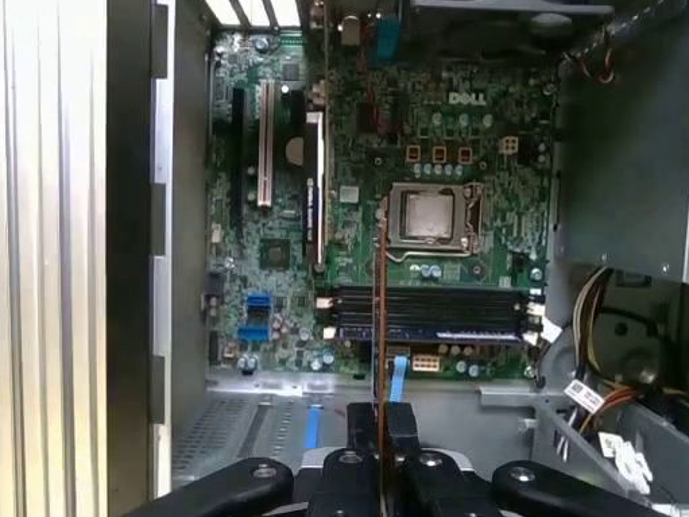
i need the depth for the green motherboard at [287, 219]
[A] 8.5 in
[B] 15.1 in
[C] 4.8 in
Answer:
B
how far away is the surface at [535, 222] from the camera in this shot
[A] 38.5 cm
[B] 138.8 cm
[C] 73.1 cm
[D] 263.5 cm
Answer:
A
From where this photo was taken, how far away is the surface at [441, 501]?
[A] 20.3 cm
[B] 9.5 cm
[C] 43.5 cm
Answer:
B
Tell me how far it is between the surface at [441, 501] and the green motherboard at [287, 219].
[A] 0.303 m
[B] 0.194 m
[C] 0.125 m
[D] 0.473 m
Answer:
A
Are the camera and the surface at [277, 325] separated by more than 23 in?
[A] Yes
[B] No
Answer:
B
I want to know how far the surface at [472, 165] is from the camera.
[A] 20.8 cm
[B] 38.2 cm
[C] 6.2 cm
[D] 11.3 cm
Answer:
B
